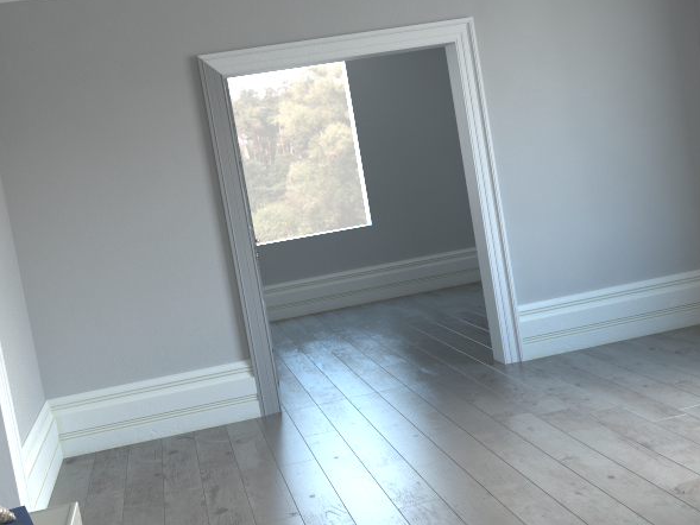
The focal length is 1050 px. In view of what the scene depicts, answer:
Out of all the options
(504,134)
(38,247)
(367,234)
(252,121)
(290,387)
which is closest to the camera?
(38,247)

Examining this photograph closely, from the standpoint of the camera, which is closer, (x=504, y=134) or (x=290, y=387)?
(x=504, y=134)

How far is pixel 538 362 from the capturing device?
661 centimetres

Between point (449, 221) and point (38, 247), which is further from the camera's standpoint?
point (449, 221)

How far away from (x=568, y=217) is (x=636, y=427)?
7.02 ft

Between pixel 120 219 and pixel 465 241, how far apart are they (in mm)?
5243

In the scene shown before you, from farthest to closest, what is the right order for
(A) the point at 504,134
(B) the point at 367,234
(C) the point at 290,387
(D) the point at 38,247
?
(B) the point at 367,234 → (C) the point at 290,387 → (A) the point at 504,134 → (D) the point at 38,247

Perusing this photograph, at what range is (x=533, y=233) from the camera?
6.73 meters

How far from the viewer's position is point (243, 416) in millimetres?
6420

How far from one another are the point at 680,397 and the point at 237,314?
264 cm

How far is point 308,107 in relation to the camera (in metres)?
12.8

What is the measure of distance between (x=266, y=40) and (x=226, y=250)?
1.28m

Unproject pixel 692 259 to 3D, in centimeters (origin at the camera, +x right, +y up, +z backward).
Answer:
(228, 2, -694)

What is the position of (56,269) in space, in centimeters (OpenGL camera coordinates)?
(-171, -4, -620)

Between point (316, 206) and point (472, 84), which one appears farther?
point (316, 206)

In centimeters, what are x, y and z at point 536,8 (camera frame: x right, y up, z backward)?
(118, 161, -664)

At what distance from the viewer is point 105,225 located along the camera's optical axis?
624 cm

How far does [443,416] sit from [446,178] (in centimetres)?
535

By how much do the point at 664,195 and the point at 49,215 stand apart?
3.89 metres

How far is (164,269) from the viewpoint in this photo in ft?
20.7

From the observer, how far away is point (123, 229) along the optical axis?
246 inches

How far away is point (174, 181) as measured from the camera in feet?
20.6

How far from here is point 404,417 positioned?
5828mm
